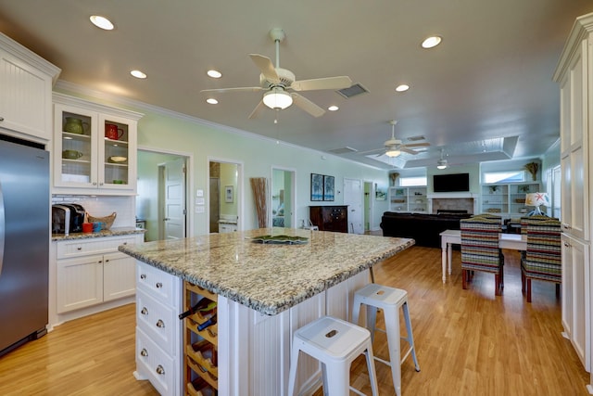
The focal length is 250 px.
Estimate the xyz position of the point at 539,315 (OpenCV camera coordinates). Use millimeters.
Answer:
(2582, 1249, 2697)

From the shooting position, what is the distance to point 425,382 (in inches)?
68.3

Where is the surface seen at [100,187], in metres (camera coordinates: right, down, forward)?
(-2.25, -0.12, 2.91)

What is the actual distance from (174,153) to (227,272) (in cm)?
324

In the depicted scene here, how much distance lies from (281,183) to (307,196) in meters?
1.42

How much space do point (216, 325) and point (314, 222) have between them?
17.5 feet

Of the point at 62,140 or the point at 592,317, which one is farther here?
the point at 62,140

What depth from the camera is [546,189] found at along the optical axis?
25.0 ft

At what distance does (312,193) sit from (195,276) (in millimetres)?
5561

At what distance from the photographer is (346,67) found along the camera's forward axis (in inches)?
99.4

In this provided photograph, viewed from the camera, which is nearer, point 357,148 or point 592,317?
point 592,317

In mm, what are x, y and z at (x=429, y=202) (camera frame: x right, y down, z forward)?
(5246, 183, 10023)

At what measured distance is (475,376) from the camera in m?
1.78

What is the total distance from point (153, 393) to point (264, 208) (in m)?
3.64

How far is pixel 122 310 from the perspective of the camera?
114 inches

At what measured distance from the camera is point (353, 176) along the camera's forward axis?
8477 millimetres

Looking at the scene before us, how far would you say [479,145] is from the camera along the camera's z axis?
21.6 feet

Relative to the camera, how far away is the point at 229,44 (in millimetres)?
2146

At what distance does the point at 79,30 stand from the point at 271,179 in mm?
3700

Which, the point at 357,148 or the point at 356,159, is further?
the point at 356,159

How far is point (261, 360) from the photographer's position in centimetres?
120

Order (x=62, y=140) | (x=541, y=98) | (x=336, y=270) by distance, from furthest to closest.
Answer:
(x=541, y=98) → (x=62, y=140) → (x=336, y=270)

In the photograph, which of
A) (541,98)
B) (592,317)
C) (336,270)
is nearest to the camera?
(336,270)
